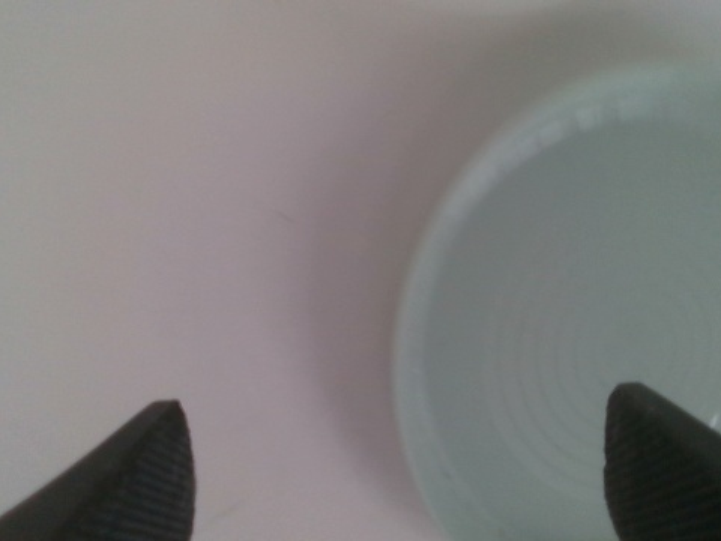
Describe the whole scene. A close, blurry view looks down on a pale, slightly pinkish surface. A round, pale grey-green dish or bowl with faint rings inside sits on the right and is cut off by the photo's edge. Two dark gripper fingers poke in at the bottom left and bottom right, the right one in front of the dish.
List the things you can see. A pale greenish round dish or bowl, a light-coloured surface, and two dark gripper fingers.
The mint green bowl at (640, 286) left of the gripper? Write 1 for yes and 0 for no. 0
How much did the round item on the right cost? The photo doesn't show its price, so I can't tell.
